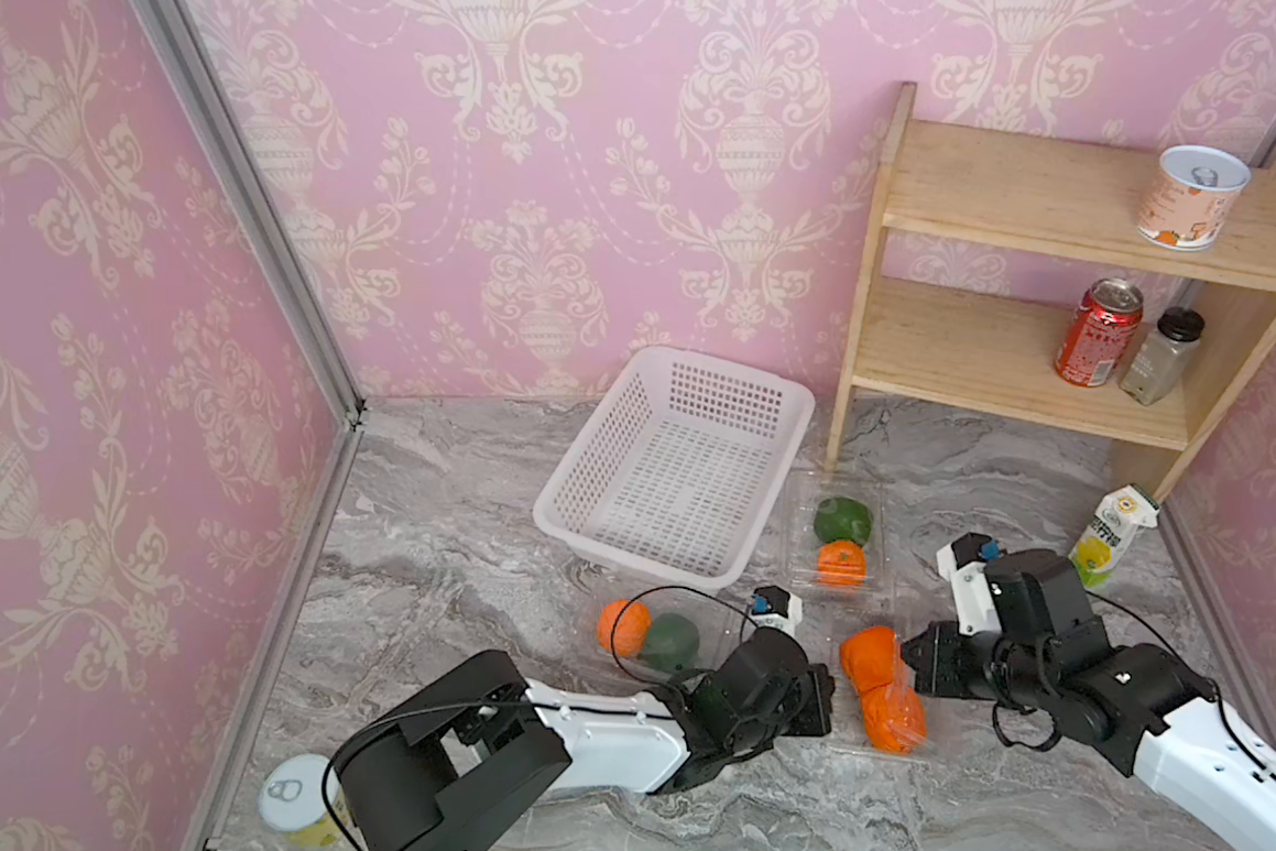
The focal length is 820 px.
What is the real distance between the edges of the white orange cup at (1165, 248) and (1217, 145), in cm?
10.6
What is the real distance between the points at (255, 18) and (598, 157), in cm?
37.4
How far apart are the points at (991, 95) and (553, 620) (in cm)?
78.6
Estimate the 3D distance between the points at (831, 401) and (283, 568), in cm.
75.9
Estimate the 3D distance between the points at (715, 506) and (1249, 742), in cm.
67.7
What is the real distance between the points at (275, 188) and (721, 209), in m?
0.544
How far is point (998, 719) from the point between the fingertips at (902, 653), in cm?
12.8
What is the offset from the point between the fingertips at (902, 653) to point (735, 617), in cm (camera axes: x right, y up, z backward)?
-16.7, 3.9, 1.5
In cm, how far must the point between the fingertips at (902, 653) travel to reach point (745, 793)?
22.6
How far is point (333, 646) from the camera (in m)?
0.978
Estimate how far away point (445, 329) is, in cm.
116.5
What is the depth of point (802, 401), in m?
1.094
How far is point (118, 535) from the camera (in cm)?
78.1
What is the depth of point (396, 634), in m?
0.988
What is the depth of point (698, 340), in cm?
118.5
